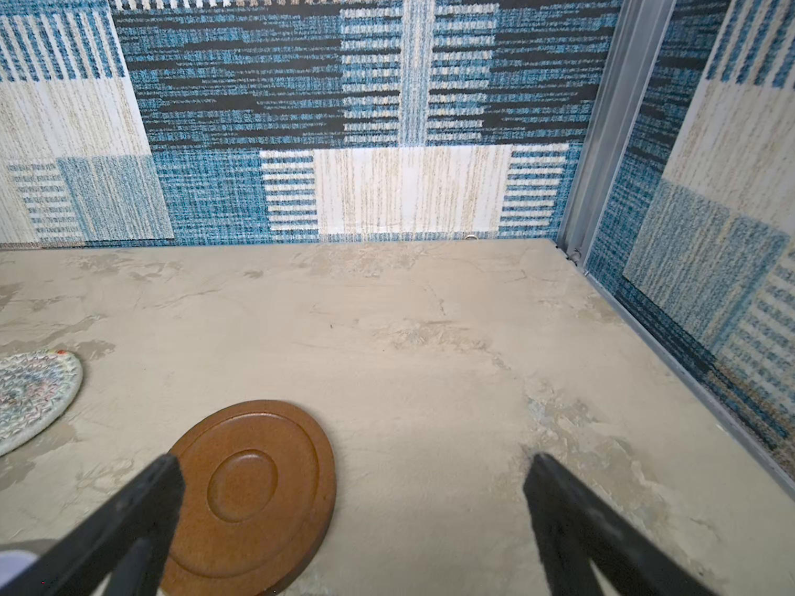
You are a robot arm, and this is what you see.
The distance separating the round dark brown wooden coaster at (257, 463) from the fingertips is 0.15 m.
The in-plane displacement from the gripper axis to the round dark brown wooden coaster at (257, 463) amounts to 0.06 m left and 0.11 m down.
